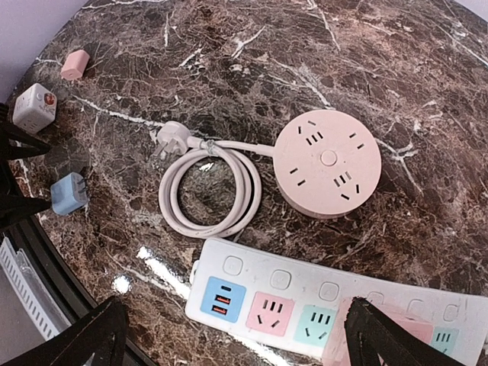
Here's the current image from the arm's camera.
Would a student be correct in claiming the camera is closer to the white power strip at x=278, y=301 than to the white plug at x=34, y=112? Yes.
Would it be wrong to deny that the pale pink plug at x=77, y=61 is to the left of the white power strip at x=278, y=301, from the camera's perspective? Yes.
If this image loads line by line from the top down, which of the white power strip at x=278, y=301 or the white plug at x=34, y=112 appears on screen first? The white plug.
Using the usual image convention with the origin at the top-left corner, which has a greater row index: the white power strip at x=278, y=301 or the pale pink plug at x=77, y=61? The white power strip.
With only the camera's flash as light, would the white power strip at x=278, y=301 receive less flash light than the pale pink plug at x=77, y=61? No.
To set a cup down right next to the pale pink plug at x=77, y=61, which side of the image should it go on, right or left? Left.
